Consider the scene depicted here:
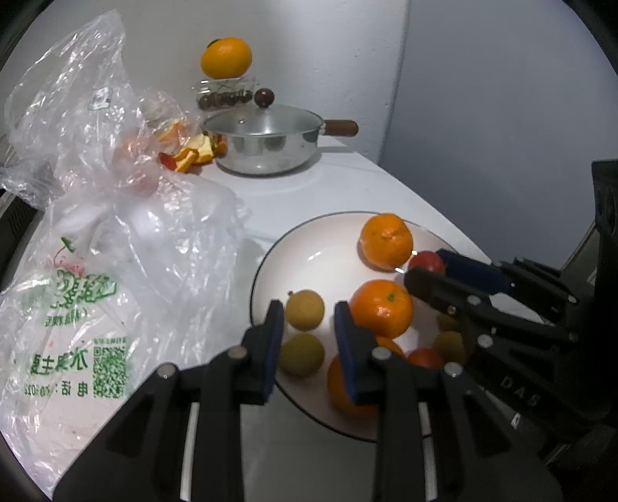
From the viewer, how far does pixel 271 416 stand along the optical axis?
11.0 cm

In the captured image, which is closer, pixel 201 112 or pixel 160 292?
pixel 160 292

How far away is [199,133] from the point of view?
329mm

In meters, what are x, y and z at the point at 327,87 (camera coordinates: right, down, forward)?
(0.052, -0.442, 0.535)

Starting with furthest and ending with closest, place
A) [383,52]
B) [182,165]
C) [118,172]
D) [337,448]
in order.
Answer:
[383,52] > [182,165] > [118,172] > [337,448]

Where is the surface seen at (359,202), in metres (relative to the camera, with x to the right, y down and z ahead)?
(0.060, -0.058, 0.274)

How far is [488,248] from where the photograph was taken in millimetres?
380

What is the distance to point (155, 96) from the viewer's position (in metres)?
0.261

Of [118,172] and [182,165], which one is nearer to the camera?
[118,172]

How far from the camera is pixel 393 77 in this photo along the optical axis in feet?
1.908

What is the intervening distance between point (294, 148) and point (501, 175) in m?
0.361

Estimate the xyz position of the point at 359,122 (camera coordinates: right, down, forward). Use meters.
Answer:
(0.159, -0.405, 0.658)

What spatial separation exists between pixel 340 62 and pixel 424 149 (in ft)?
1.125

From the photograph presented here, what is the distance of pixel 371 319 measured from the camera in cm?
12.6

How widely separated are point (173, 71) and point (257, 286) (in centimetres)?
52.2

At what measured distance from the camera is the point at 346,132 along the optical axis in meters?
0.333

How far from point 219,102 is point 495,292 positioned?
48.3 cm

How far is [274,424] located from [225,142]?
28.5 centimetres

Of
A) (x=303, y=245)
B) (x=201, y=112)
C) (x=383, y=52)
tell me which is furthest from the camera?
(x=383, y=52)

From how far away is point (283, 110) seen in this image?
31.6cm

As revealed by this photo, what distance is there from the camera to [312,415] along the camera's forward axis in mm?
90

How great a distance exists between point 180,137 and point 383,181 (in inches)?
12.57

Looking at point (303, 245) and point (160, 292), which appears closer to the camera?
point (160, 292)
